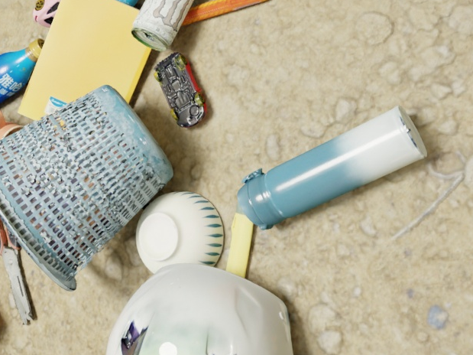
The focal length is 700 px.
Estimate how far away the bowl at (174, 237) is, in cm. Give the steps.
Edges: (135, 232), (224, 232)
True size across the view ~ 11.3 cm
Apparent size = 224 - 135 = 89 px
Distance = focal length * true size / apparent size = 700 * 11.3 / 89 = 88.9 cm
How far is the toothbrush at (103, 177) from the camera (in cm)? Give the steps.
Edges: (60, 178), (158, 178)
True size across the view ~ 13.9 cm
Apparent size = 158 - 60 = 98 px
Distance = focal length * true size / apparent size = 700 * 13.9 / 98 = 99.3 cm
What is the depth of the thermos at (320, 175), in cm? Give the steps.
Edges: (236, 210), (416, 128)
True size across the view ~ 22.8 cm
Apparent size = sqrt((416 - 236)**2 + (210 - 128)**2) = 198 px
Distance = focal length * true size / apparent size = 700 * 22.8 / 198 = 80.6 cm
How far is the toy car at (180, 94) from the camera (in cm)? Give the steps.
Edges: (166, 56), (197, 124)
True size across the view ~ 10.0 cm
Apparent size = sqrt((197 - 166)**2 + (124 - 56)**2) = 75 px
Distance = focal length * true size / apparent size = 700 * 10.0 / 75 = 93.3 cm
